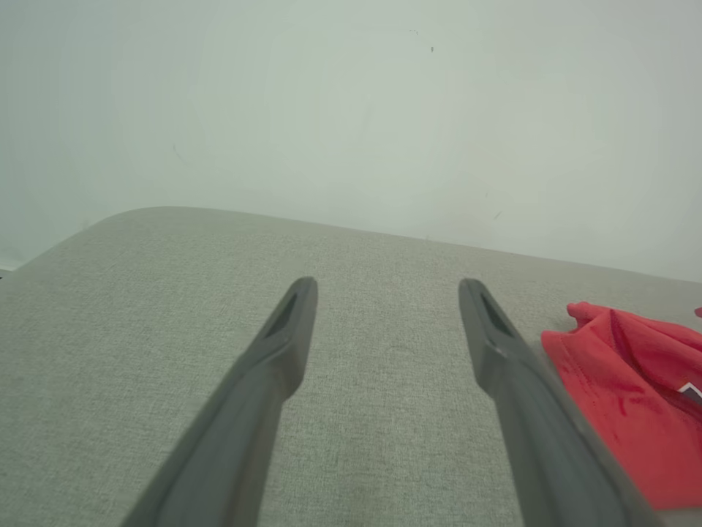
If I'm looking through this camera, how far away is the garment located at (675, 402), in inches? 9.0
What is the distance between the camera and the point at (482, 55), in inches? 21.5
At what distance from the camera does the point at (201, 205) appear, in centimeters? 68.2
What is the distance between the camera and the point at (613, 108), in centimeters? 56.2
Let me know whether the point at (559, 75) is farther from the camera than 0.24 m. Yes.
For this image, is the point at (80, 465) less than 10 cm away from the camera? No.
